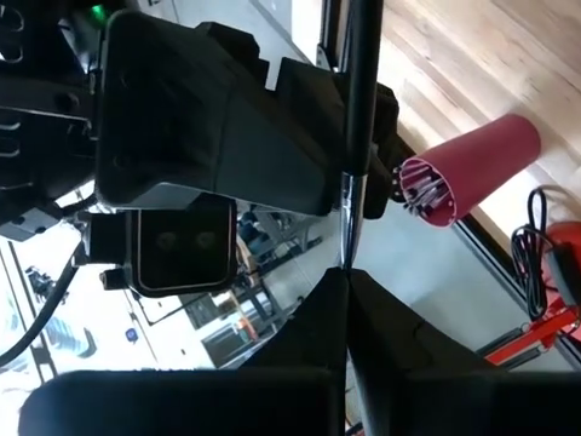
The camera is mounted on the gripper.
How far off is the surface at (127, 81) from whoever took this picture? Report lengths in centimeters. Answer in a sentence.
In this image, the depth of the surface at (127, 81) is roughly 11.6 cm.
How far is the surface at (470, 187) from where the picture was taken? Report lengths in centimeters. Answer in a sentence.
Measured from the camera, the surface at (470, 187) is 33.8 cm away.
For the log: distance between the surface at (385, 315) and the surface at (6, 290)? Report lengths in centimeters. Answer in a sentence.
As the crow flies, the surface at (385, 315) to the surface at (6, 290) is 398.4 cm.
